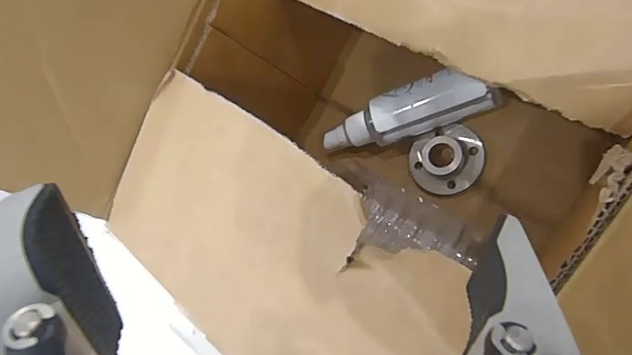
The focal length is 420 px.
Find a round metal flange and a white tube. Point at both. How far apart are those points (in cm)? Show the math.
Round metal flange: pixel (448, 161), depth ≈ 32.8 cm
White tube: pixel (448, 97), depth ≈ 30.6 cm
Gap across the image ≈ 4.6 cm
Depth gap = 32.8 − 30.6 = 2.2 cm
Total distance = √(gap across the image² + depth gap²) = √(4.6² + 2.2²) = 5.1 cm
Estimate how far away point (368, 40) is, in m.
0.37
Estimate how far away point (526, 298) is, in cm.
9.4
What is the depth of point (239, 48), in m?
0.29
